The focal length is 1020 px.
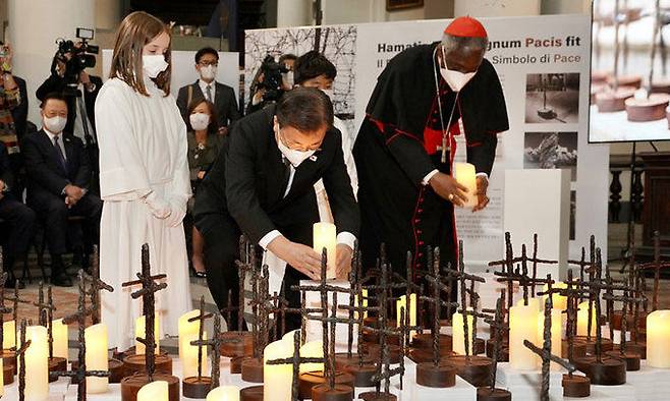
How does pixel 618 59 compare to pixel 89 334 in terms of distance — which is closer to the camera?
pixel 89 334

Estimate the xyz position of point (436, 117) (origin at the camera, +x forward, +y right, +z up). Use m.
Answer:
(4.96, 0.49, 0.41)

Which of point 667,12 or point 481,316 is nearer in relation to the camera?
point 481,316

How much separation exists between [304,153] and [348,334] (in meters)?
0.95

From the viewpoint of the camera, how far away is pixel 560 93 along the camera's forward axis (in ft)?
23.1

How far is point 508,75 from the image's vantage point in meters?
7.05

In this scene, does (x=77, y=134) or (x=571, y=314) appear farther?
(x=77, y=134)

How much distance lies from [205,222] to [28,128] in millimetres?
4740

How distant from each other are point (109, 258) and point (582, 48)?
12.8 ft

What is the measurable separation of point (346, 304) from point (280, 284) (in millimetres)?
1112

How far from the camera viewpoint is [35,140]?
8.17 m

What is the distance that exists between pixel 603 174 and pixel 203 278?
354cm

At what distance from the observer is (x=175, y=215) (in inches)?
181

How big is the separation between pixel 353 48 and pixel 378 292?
4.33 metres

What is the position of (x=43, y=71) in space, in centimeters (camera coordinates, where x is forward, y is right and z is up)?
(959, -275, 122)

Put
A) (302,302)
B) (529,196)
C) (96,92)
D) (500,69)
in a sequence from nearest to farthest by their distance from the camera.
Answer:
(302,302) < (529,196) < (500,69) < (96,92)

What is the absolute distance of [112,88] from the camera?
447cm

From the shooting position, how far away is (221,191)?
4512 mm

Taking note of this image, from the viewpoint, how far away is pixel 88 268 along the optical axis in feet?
29.2

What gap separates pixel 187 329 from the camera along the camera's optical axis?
317 cm

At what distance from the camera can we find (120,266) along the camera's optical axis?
14.7 feet

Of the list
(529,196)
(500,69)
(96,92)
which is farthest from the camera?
(96,92)

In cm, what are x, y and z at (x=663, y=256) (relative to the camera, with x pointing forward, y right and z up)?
(911, 295, -51)
